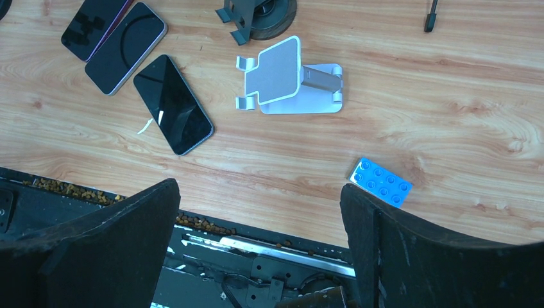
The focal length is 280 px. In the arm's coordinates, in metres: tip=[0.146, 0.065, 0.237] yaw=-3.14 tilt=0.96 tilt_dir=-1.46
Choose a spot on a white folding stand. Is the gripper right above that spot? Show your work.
White folding stand: pixel (291, 88)
Spot straight below the gripper: (293, 177)
Gap right in the image ~ 0.007 m
Gap up in the image ~ 0.094 m
Image right, in the arm's axes = (cos(yaw), sin(yaw)) = (cos(-3.14), sin(-3.14)) = (-1.000, -0.002)
Image up, in the arm's axes = (-sin(yaw), cos(yaw)) = (0.002, -1.000)
Move = gap right * image right + gap up * image up = 0.007 * (-1.000, -0.002) + 0.094 * (0.002, -1.000) = (-0.007, -0.094) m
Goal = tip + move = (0.146, 0.065) + (-0.007, -0.094) = (0.139, -0.029) m
Length of the move = sqrt((-0.007)**2 + (-0.094)**2) = 0.094 m
Lined up (within 0.02 m)? 0.094 >= 0.02, so no
